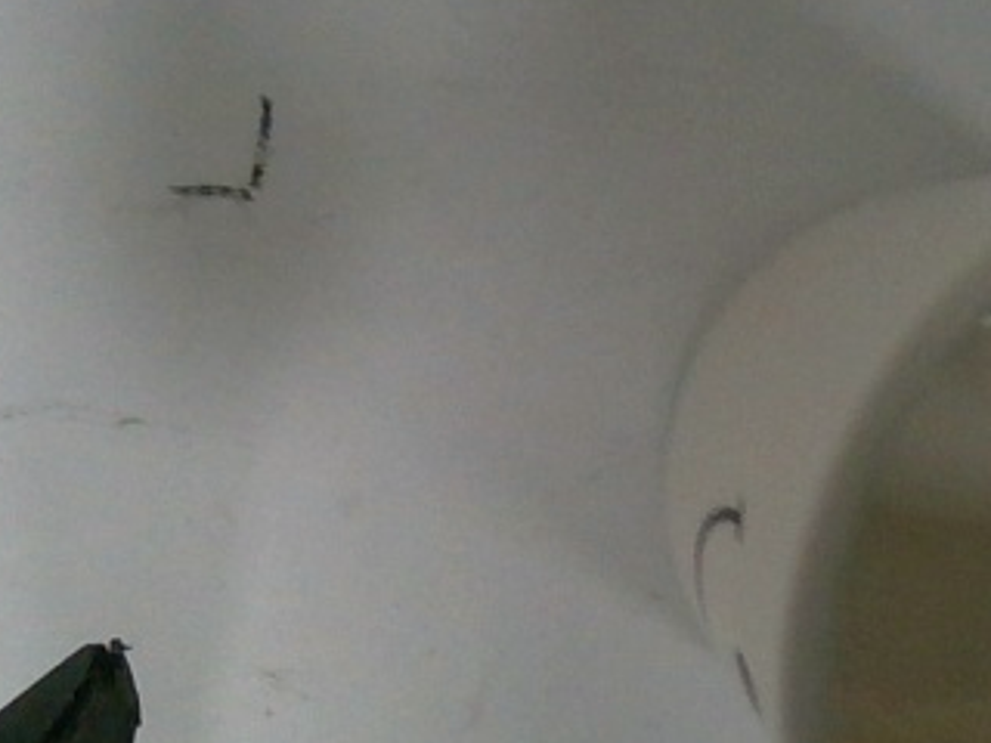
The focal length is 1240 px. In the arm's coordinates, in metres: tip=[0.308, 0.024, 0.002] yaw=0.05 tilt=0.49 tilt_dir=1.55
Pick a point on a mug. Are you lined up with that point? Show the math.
Mug: pixel (967, 416)
Going straight down, the gripper lands at: (528, 493)
Offset right in the picture ≈ 0.066 m
Offset up in the picture ≈ 0.013 m
Picture right, in the arm's axes = (cos(yaw), sin(yaw)) = (cos(0.05), sin(0.05)) = (0.999, 0.050)
Picture up, in the arm's axes = (-sin(yaw), cos(yaw)) = (-0.050, 0.999)
Move = offset right × picture right + offset up × picture up = 0.066 × (0.999, 0.050) + 0.013 × (-0.050, 0.999) = (0.065, 0.016) m
Target = tip + move = (0.308, 0.024) + (0.065, 0.016) = (0.373, 0.040) m
Distance to move = √(0.065² + 0.016²) = 0.067 m
Lined up (within 0.02 m)? 0.067 ≥ 0.02, so no
